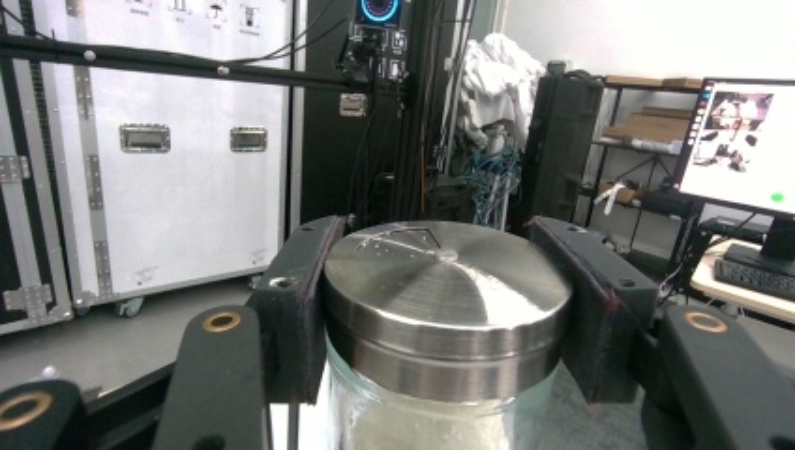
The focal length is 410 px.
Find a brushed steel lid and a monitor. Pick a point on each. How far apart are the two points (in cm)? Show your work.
Brushed steel lid: at (449, 295), depth ≈ 7.4 cm
Monitor: at (735, 167), depth ≈ 116.2 cm
Gap in the image plane ≈ 98.0 cm
Depth gap = 116.2 − 7.4 = 108.8 cm
Straight-line distance = √(gap in the image plane² + depth gap²) = √(98.0² + 108.8²) = 146.4 cm
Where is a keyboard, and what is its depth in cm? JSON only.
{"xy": [771, 284], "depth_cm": 101.3}
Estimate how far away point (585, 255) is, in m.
0.083
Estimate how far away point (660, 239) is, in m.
2.708
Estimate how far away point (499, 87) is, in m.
2.571
